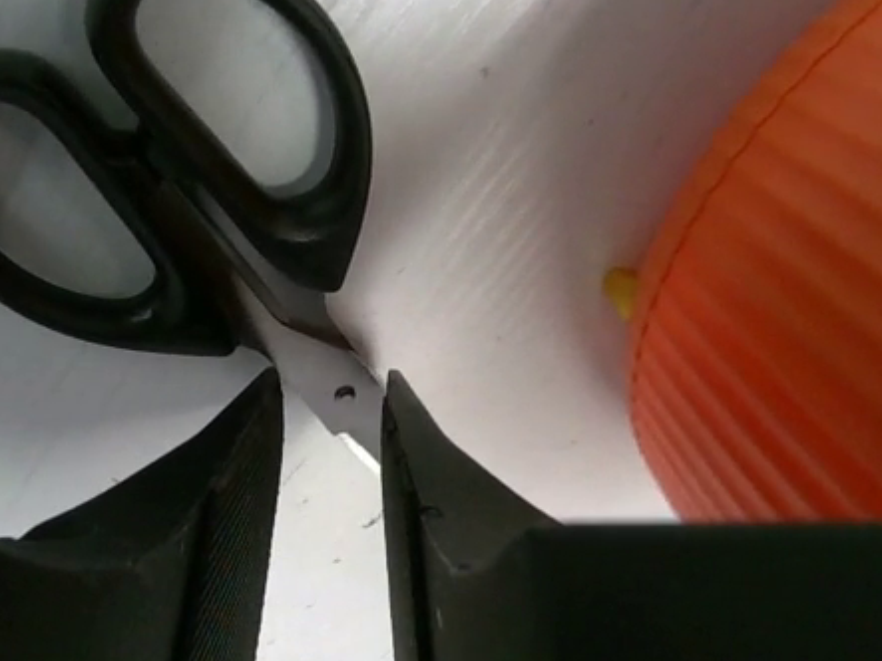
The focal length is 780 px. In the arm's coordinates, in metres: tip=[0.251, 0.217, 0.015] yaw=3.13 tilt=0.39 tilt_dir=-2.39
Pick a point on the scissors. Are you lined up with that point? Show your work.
Scissors: at (249, 261)
Spot straight below the gripper: (329, 385)
Gap right in the image ~ -0.012 m
Gap up in the image ~ 0.030 m
Image right, in the arm's axes = (cos(yaw), sin(yaw)) = (cos(3.13), sin(3.13)) = (-1.000, 0.012)
Image up, in the arm's axes = (-sin(yaw), cos(yaw)) = (-0.012, -1.000)
Move = gap right * image right + gap up * image up = -0.012 * (-1.000, 0.012) + 0.030 * (-0.012, -1.000) = (0.012, -0.030) m
Goal = tip + move = (0.251, 0.217) + (0.012, -0.030) = (0.263, 0.187) m
Distance to move = sqrt(0.012**2 + (-0.030)**2) = 0.032 m
Lined up (within 0.02 m)? 0.032 >= 0.02, so no
